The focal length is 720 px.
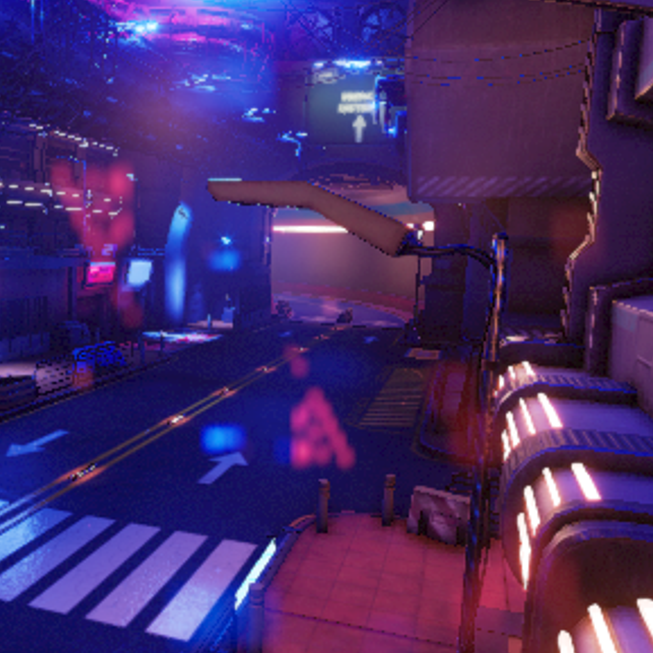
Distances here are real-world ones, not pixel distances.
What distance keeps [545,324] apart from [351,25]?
38.3 m

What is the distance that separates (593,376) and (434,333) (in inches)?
1769

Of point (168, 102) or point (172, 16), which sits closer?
point (168, 102)

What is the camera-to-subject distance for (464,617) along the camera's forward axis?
15.7 ft

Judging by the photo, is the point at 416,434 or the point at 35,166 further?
the point at 35,166

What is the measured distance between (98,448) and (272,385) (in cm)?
1181

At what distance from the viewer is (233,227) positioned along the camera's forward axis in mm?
53639

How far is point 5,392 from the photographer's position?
876 inches

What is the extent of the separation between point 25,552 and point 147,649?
408 cm

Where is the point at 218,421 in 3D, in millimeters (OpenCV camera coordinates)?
(-3748, 3196, 23915)

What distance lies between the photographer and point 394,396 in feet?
99.0

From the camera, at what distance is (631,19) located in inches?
267

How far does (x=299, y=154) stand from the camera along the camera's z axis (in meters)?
47.6

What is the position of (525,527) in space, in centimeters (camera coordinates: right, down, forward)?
(93, 97, 365)

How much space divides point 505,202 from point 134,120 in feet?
52.3

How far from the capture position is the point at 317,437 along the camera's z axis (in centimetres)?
2287

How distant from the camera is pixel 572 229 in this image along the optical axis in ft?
72.7

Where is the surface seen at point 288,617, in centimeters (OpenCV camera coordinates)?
(-66, 454, 1119)

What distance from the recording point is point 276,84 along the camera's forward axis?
52.1 metres

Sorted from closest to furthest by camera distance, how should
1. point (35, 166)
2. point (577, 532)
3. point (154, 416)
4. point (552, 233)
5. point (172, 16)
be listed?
1. point (577, 532)
2. point (552, 233)
3. point (154, 416)
4. point (35, 166)
5. point (172, 16)

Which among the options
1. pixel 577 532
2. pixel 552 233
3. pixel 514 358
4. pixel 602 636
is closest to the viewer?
pixel 602 636

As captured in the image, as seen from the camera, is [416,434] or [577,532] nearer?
[577,532]

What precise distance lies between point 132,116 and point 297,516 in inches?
875
